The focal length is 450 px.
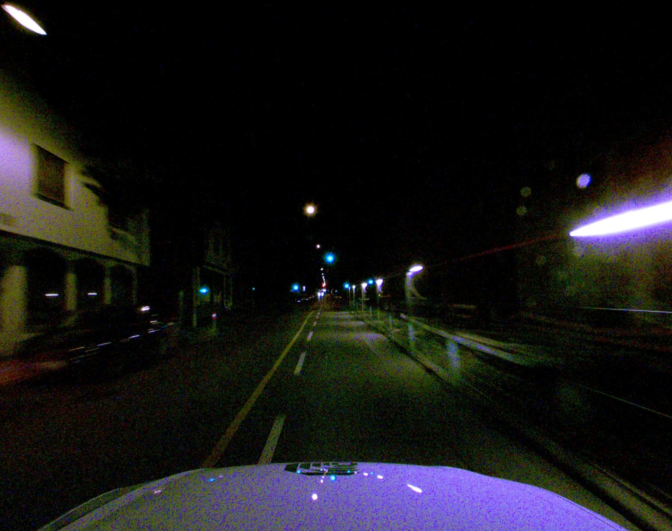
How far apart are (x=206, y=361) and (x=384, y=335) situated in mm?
7258

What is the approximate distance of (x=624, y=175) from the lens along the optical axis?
61.0ft

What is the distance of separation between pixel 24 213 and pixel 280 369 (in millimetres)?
8134

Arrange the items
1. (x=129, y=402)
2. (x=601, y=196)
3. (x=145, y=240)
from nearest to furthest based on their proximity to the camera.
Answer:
(x=129, y=402), (x=145, y=240), (x=601, y=196)

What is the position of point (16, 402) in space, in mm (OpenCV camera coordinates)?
(-4969, 2095, 6598)

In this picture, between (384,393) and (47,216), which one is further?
(47,216)

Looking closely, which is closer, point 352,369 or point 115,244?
point 352,369

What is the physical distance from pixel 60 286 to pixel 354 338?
9.63 m

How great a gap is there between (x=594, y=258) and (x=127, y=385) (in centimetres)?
2020

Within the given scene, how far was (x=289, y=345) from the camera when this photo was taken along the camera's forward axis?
1316cm

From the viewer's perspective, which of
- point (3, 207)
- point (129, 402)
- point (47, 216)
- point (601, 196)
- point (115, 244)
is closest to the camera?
point (129, 402)

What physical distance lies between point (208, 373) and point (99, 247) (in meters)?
8.99

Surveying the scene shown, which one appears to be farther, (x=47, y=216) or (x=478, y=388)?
(x=47, y=216)

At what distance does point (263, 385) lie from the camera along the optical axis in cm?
740

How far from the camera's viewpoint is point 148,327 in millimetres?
10487

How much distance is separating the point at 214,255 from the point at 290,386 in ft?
87.2

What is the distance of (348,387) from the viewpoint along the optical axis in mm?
7218

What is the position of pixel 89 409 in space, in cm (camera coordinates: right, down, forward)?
(-357, 205, 619)

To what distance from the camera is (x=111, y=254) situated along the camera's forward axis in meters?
16.0

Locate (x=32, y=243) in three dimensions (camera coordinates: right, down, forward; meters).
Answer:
(-8.73, -0.61, 12.48)

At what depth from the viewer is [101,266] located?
1623cm

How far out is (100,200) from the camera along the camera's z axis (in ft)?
46.6

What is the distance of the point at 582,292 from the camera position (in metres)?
21.7
